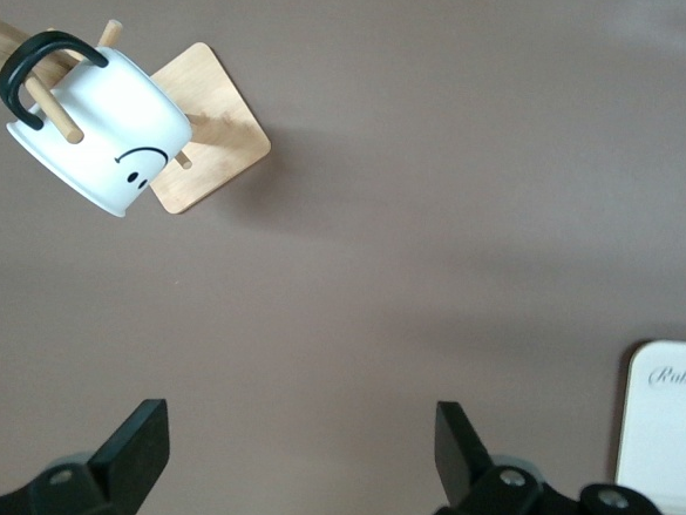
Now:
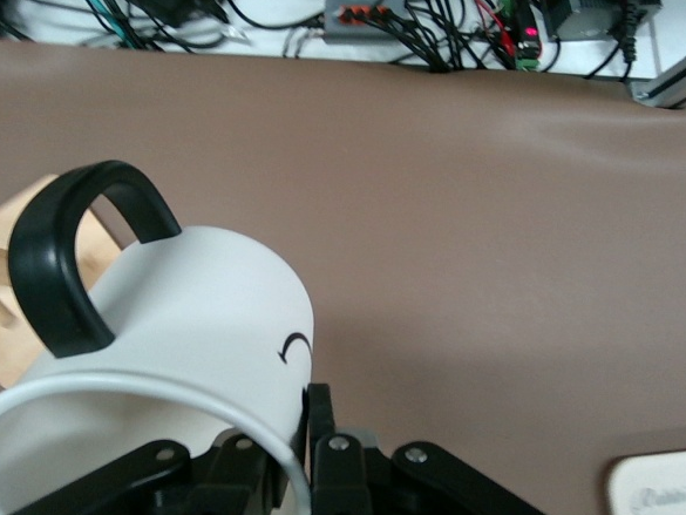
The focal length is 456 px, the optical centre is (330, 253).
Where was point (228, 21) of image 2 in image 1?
out of view
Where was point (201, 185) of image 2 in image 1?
[316, 62]
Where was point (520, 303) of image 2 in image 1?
[592, 197]
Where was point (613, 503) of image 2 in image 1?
[632, 373]
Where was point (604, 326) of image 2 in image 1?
[672, 228]
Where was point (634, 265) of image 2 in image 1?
out of view
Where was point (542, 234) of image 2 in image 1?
[633, 133]
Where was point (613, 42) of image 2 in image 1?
out of view
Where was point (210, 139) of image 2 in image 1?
[328, 17]
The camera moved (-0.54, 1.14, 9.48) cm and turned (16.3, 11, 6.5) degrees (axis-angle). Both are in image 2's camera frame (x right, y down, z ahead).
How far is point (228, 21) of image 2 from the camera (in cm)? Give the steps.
Same point in image 1: out of view, so can't triangulate
Depth by eye ≈ 54.0 cm
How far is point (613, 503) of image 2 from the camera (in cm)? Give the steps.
Same point in image 1: (632, 373)
Lens distortion: small
Corrected for the turn = (632, 373) rotated by (-16.3, -11, -6.5) degrees = (561, 473)
Parallax in x = 561 - 613 = -52 px
Pixels from centre = 561 - 330 = 231 px
Depth = (focal length × move right - pixels from centre × move ahead) / parallax = (456 × (-0.54) - 231 × 9.48) / (-52) = (-246.24 - 2189.88) / (-52) = -2436.12 / (-52) = 46.8 cm
